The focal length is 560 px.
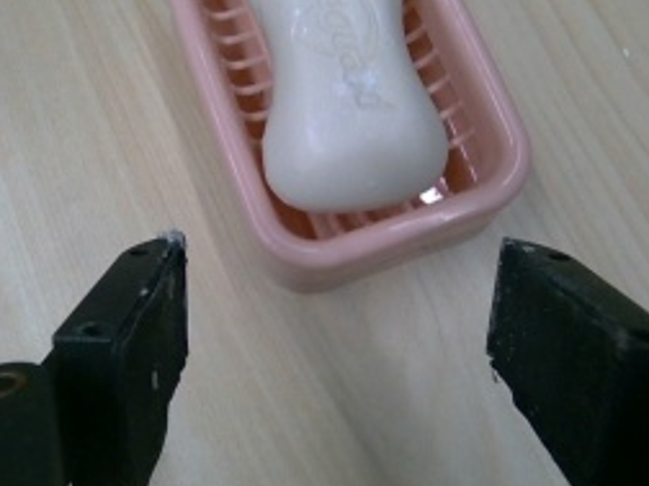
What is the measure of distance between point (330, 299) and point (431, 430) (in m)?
0.05

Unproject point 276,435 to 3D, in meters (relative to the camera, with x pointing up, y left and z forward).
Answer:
(-0.060, 0.015, 0.173)

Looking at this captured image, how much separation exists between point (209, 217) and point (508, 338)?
0.379 ft

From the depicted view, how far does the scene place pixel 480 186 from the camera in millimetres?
164

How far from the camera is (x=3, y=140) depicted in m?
0.19

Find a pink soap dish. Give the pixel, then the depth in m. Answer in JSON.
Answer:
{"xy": [410, 235], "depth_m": 0.158}

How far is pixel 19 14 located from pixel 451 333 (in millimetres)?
192

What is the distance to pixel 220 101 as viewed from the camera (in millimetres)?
160

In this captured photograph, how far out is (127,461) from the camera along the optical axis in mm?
70

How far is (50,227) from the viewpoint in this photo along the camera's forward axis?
181 mm

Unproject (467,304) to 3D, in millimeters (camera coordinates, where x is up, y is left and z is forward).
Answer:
(-20, -46, 186)

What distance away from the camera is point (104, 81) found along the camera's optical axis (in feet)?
0.64

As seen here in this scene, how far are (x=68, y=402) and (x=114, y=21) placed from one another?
17.3 cm

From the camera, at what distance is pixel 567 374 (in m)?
0.08

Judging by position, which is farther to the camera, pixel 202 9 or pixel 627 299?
pixel 202 9

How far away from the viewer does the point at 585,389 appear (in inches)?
3.03

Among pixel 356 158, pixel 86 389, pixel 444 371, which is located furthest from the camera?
pixel 444 371

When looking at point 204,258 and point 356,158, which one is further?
point 204,258
